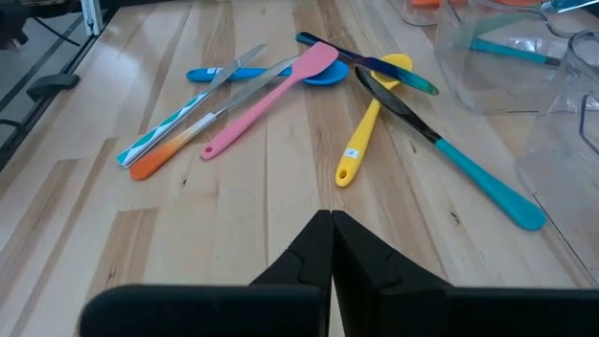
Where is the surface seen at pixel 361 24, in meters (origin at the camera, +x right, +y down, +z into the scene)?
(0.092, -0.213, 0.459)

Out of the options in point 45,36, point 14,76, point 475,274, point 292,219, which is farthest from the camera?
point 45,36

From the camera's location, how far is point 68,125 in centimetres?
36.0

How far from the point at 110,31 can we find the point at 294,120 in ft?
1.327

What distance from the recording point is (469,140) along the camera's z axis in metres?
0.291

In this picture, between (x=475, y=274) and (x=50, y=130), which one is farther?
(x=50, y=130)

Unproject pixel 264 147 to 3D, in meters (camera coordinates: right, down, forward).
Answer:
(-0.034, -0.020, 0.308)

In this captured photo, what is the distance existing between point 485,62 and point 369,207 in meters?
0.256

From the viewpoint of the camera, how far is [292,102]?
351 millimetres

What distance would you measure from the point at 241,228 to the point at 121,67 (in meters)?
0.335

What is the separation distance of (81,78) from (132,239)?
0.302 metres

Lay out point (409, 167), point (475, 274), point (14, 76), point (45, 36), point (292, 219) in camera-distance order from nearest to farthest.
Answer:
1. point (475, 274)
2. point (292, 219)
3. point (409, 167)
4. point (14, 76)
5. point (45, 36)

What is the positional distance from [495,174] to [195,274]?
0.841 ft

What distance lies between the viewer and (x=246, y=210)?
0.860 feet

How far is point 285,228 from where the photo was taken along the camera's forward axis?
0.813ft

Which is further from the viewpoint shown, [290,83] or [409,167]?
[290,83]

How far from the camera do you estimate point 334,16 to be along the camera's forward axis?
48.4 centimetres

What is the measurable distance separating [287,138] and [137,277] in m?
0.176

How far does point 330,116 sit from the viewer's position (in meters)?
0.330

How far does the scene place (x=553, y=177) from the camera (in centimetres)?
25.6

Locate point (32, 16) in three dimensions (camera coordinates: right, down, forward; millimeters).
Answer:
(-501, -285, 589)

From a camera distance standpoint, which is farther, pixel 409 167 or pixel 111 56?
pixel 111 56

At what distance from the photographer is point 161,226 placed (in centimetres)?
25.9
